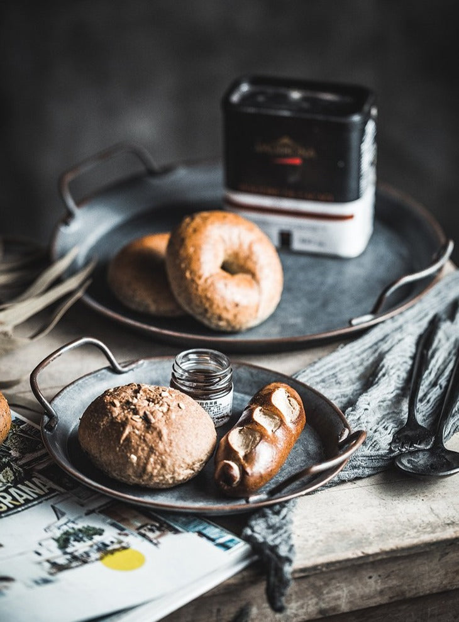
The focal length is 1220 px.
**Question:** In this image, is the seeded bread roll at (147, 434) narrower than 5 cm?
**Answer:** Nope.

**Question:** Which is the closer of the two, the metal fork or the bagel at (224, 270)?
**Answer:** The metal fork, it seems.

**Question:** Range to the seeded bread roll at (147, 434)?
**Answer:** It's roughly 64.8 cm from the lens.

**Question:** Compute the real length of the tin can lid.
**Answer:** It comes to about 11.1 cm.

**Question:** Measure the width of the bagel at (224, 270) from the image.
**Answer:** It measures about 8.5 cm.

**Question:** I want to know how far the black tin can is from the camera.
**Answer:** The black tin can sits about 87.9 cm away.

